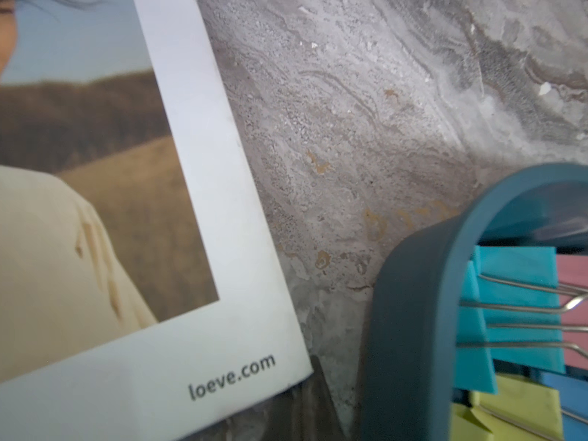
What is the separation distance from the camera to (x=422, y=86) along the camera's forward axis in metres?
0.142

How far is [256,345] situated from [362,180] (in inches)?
3.51

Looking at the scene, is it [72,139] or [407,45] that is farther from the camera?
[407,45]

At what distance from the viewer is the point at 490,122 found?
0.476 ft

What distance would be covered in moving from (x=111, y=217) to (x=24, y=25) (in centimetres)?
7.5

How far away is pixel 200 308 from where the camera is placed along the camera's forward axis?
8.0 cm

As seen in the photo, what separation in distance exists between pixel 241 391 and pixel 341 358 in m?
0.055

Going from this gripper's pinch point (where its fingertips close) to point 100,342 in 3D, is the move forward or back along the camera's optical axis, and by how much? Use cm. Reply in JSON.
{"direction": "back", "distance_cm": 2.1}

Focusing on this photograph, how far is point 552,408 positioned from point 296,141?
15.8cm

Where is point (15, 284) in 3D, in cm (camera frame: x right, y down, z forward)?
(-8.2, 1.8, 7.6)

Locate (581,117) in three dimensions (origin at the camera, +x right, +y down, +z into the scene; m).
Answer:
(0.191, -0.064, 0.155)

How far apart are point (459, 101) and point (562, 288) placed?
0.344ft

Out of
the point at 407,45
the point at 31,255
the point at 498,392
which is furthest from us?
the point at 407,45

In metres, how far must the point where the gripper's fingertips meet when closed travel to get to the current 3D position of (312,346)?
0.019

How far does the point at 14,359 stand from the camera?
0.071 meters

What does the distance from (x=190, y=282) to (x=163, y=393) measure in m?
0.030

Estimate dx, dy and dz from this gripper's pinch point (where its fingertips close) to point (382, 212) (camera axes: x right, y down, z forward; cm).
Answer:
(4.3, -5.4, 3.2)

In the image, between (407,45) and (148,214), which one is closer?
(148,214)

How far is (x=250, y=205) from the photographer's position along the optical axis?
92 mm

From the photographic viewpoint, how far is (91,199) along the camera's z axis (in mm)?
83

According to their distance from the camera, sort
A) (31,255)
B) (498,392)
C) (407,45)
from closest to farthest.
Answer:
(31,255), (498,392), (407,45)

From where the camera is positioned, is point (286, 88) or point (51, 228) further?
point (286, 88)

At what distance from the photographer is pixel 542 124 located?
0.150 meters

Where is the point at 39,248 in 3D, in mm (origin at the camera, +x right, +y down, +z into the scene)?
(-77, 8, 78)

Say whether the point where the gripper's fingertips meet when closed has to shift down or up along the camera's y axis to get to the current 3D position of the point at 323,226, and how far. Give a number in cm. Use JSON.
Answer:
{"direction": "up", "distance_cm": 4.8}

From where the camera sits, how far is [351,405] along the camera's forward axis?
111 millimetres

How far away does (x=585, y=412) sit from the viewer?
10.9 centimetres
